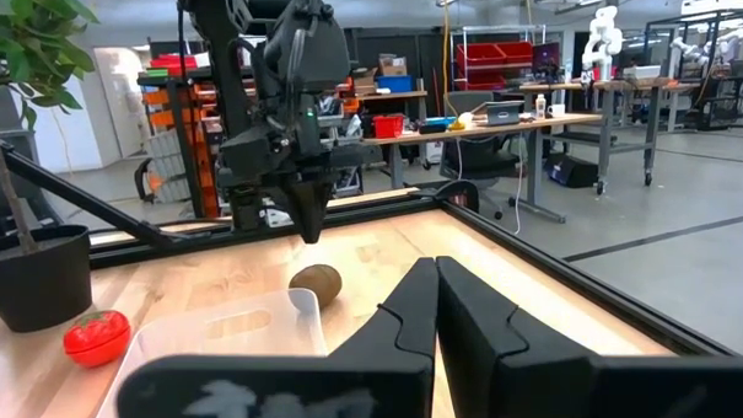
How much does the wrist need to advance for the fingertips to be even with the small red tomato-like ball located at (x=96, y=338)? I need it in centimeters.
21.5 centimeters in the pointing direction.
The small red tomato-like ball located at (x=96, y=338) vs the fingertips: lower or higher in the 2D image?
In the 2D image, the small red tomato-like ball located at (x=96, y=338) appears lower than the fingertips.
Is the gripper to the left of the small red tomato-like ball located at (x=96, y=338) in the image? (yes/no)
No.
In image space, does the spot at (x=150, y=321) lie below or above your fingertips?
The spot at (x=150, y=321) appears below the fingertips in the 2D image.
